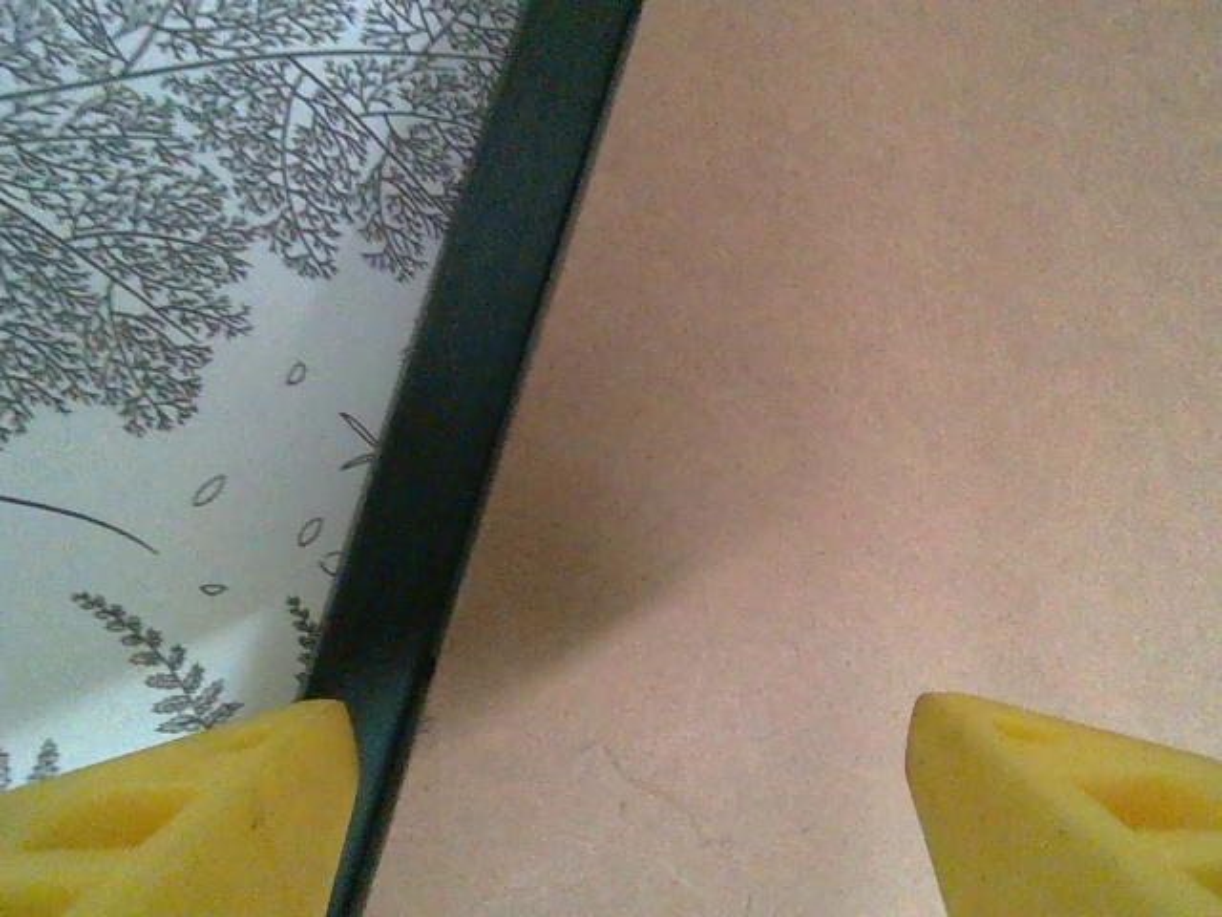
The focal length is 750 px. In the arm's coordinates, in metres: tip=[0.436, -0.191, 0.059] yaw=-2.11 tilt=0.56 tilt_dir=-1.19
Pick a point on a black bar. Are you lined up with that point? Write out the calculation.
Black bar: at (493, 247)
Spot straight below the gripper: (555, 659)
Gap right in the image ≈ -0.013 m
Gap up in the image ≈ 0.066 m
Image right, in the arm's axes = (cos(yaw), sin(yaw)) = (cos(-2.11), sin(-2.11)) = (-0.513, -0.858)
Image up, in the arm's axes = (-sin(yaw), cos(yaw)) = (0.858, -0.513)
Move = gap right × image right + gap up × image up = -0.013 × (-0.513, -0.858) + 0.066 × (0.858, -0.513) = (0.063, -0.023) m
Goal = tip + move = (0.436, -0.191) + (0.063, -0.023) = (0.499, -0.214) m
Length of the move = √(0.063² + (-0.023)²) = 0.067 m
Lined up (within 0.02 m)? 0.067 ≥ 0.02, so no
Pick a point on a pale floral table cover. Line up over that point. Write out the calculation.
Pale floral table cover: at (231, 172)
Spot straight below the gripper: (555, 659)
Gap right in the image ≈ -0.048 m
Gap up in the image ≈ 0.077 m
Image right, in the arm's axes = (cos(yaw), sin(yaw)) = (cos(-2.11), sin(-2.11)) = (-0.513, -0.858)
Image up, in the arm's axes = (-sin(yaw), cos(yaw)) = (0.858, -0.513)
Move = gap right × image right + gap up × image up = -0.048 × (-0.513, -0.858) + 0.077 × (0.858, -0.513) = (0.091, 0.002) m
Goal = tip + move = (0.436, -0.191) + (0.091, 0.002) = (0.527, -0.189) m
Length of the move = √(0.091² + 0.002²) = 0.091 m
Lined up already (within 0.02 m)? 0.091 ≥ 0.02, so no
